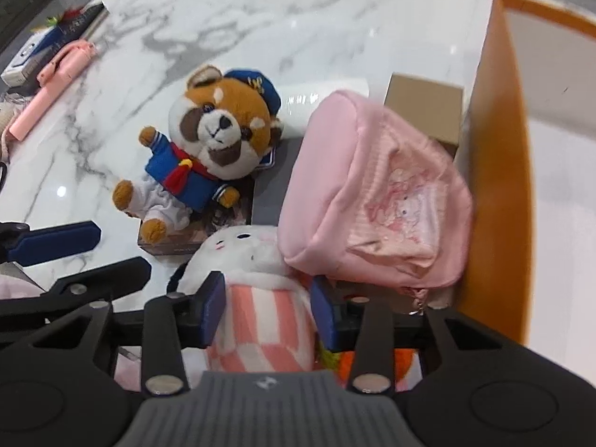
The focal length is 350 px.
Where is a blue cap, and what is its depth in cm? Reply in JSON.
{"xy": [255, 80], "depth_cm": 22.6}
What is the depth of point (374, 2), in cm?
37.0
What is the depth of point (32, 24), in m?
1.843
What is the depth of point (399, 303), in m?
0.176
